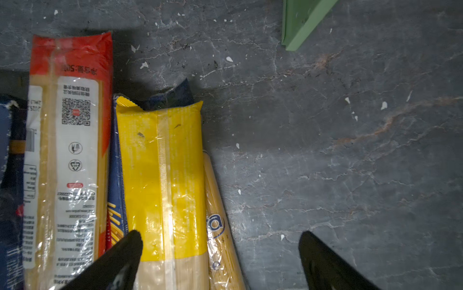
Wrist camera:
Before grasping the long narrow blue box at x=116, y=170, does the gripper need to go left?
Yes.
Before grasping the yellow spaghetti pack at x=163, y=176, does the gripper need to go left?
Yes.
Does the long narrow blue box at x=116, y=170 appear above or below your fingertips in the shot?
Above.
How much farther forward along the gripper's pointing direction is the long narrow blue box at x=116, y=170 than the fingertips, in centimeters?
~8.5 centimeters.
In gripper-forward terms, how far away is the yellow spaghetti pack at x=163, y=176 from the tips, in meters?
~0.071 meters.
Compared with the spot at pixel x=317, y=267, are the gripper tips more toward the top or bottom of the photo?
Top.
